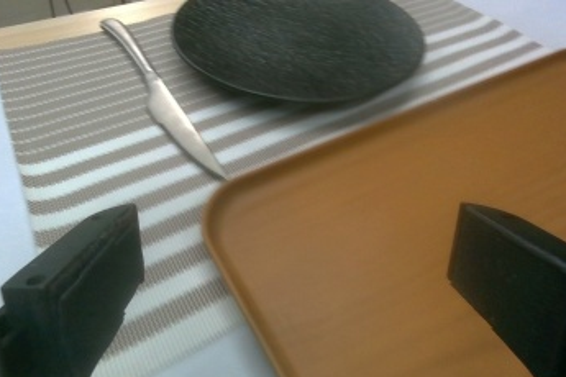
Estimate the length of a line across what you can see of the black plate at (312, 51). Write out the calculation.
Real size ≈ 19.3 cm
Edge pixels: (178, 50), (424, 50)
Apparent size = 424 - 178 = 246 px
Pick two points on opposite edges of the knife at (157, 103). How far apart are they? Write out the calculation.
Real size ≈ 2.1 cm
Edge pixels: (148, 110), (172, 94)
Apparent size = sqrt((172 - 148)^2 + (110 - 94)^2) = 29 px
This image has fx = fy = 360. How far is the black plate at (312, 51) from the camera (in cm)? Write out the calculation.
Distance = focal length * real size / apparent size = 360 * 19.3 / 246 = 28.2 cm
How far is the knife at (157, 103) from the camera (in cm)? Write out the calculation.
Distance = focal length * real size / apparent size = 360 * 2.1 / 29 = 26.1 cm
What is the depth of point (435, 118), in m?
0.257
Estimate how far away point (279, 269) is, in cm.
17.9
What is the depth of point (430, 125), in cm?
25.2
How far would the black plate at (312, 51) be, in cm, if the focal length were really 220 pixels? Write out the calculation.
Distance = focal length * real size / apparent size = 220 * 19.3 / 246 = 17.3 cm
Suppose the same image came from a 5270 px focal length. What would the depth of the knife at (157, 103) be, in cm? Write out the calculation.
Distance = focal length * real size / apparent size = 5270 * 2.1 / 29 = 381.6 cm
